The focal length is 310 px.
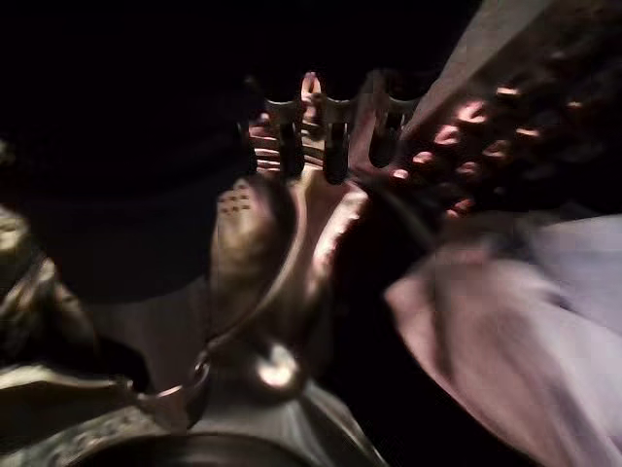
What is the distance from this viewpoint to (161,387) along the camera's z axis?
0.12 meters

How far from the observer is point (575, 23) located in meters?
0.19

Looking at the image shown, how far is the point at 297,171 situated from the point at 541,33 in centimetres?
20.6

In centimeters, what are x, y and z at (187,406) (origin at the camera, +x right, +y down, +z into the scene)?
(-4.7, 6.7, 13.1)

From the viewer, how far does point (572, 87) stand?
0.21 metres

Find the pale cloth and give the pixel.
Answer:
(525, 331)

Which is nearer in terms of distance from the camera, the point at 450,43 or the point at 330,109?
the point at 450,43

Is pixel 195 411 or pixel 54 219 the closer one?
pixel 54 219

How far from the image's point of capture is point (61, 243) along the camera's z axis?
0.239 ft

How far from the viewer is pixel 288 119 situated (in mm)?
130

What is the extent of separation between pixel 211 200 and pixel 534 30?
268 mm

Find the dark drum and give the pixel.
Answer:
[466, 125]

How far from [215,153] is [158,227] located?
24 millimetres

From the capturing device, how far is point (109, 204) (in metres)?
0.07

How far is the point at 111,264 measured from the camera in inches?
3.12

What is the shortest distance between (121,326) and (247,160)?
6.5cm

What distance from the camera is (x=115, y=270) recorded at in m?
0.08

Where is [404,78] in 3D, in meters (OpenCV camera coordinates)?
(0.036, -0.056, 0.103)

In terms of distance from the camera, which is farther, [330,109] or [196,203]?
[330,109]
